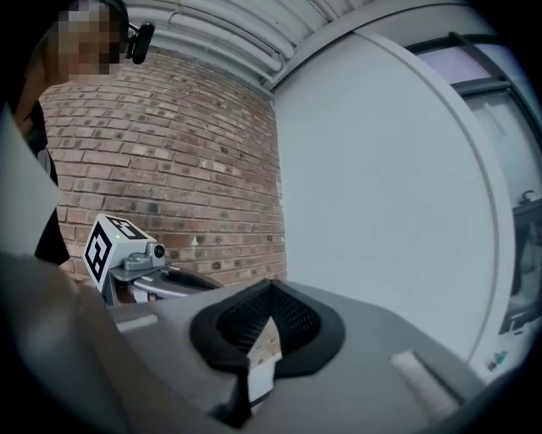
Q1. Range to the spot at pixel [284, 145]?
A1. 0.892 metres.

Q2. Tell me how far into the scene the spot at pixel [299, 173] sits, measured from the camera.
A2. 0.779 metres.

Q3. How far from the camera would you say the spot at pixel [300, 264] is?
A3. 0.717 metres.

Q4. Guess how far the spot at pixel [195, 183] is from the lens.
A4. 0.505 metres.

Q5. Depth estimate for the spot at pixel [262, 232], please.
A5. 0.710 metres.

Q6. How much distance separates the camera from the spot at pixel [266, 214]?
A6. 0.747 metres.

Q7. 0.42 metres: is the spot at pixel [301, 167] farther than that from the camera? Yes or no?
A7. Yes.

